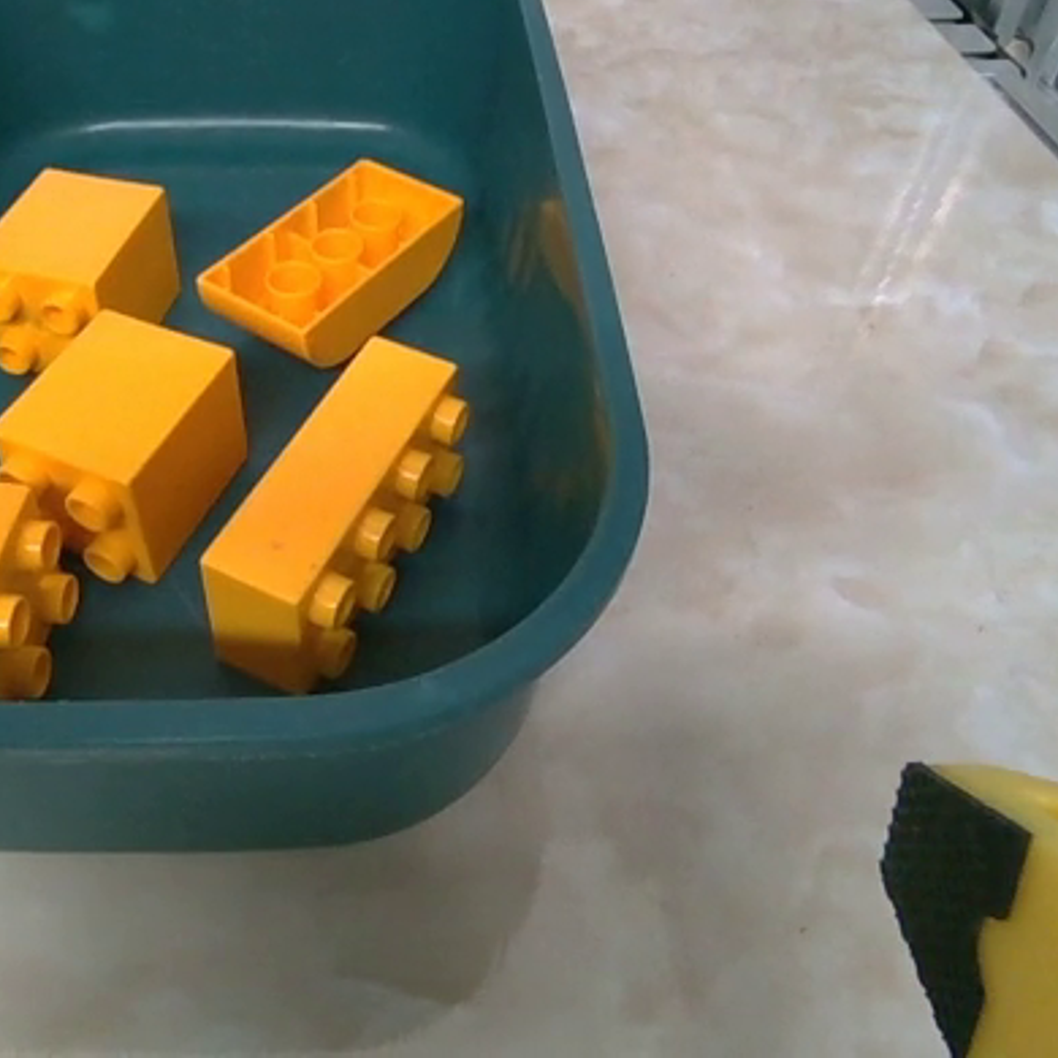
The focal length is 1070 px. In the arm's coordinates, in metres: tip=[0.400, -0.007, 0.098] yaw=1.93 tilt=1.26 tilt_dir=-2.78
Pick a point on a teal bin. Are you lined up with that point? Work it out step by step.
Teal bin: at (609, 435)
Going straight down, the gripper lands: below the picture
Offset right in the picture ≈ 0.034 m
Offset up in the picture ≈ 0.068 m
Picture right, in the arm's axes = (cos(yaw), sin(yaw)) = (cos(1.93), sin(1.93)) = (-0.352, 0.936)
Picture up, in the arm's axes = (-sin(yaw), cos(yaw)) = (-0.936, -0.352)
Move = offset right · picture right + offset up · picture up = 0.034 · (-0.352, 0.936) + 0.068 · (-0.936, -0.352) = (-0.076, 0.008) m
New position = tip + move = (0.400, -0.007) + (-0.076, 0.008) = (0.324, 0.001) m
Distance to move = √((-0.076)² + 0.008²) = 0.076 m
Lined up (within 0.02 m)? 0.076 ≥ 0.02, so no
